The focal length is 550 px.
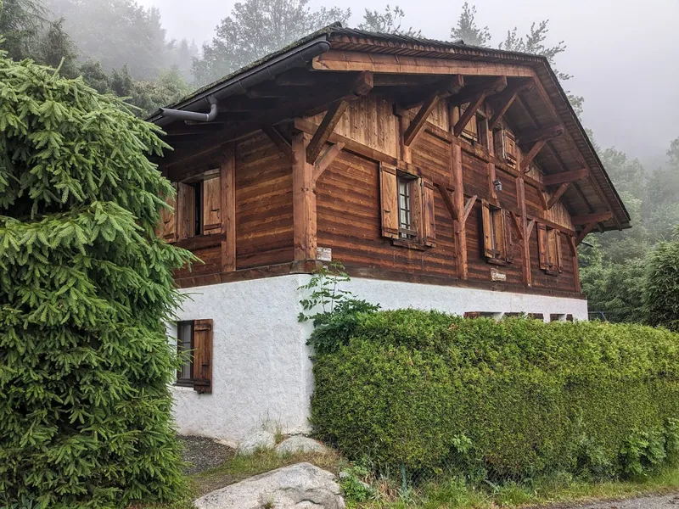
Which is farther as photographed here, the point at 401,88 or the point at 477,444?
the point at 401,88

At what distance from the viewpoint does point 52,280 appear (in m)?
4.49

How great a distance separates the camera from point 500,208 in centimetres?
1324

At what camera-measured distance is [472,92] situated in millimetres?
11352

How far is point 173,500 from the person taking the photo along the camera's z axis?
487 cm

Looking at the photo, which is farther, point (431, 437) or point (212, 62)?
point (212, 62)

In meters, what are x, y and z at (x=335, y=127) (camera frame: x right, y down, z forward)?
(-0.06, -1.91, 8.34)

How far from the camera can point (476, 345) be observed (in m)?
6.90

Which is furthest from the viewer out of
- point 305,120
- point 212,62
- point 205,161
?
point 212,62

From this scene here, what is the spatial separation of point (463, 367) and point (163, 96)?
2476 centimetres

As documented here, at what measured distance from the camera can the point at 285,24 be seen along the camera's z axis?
2125 inches

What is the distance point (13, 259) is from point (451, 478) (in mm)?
4911

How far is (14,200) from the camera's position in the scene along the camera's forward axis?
4684 millimetres

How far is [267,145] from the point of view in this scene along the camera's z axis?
326 inches

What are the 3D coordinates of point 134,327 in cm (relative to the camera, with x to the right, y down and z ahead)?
(-181, 64, 488)

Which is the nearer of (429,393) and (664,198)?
(429,393)

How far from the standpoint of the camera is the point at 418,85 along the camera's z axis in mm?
9547

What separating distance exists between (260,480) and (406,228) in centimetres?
545

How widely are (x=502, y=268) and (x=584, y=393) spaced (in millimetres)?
5572

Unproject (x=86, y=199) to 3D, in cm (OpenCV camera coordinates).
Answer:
(-218, -47, 475)

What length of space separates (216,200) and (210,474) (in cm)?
429

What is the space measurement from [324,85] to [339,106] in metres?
0.37

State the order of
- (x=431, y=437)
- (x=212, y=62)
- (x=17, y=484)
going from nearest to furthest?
1. (x=17, y=484)
2. (x=431, y=437)
3. (x=212, y=62)
